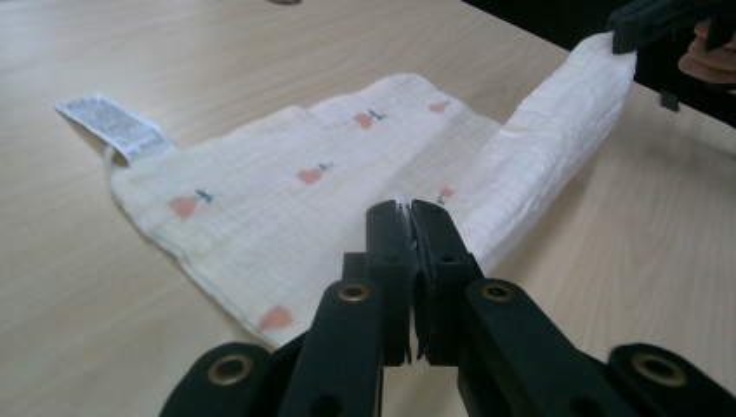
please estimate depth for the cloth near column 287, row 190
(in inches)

9.6 in

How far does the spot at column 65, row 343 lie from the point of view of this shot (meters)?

0.161 m

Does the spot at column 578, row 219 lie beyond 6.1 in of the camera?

yes

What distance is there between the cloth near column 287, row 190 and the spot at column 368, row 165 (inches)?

2.5 in

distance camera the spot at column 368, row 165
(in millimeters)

274 mm

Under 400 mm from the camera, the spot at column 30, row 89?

yes

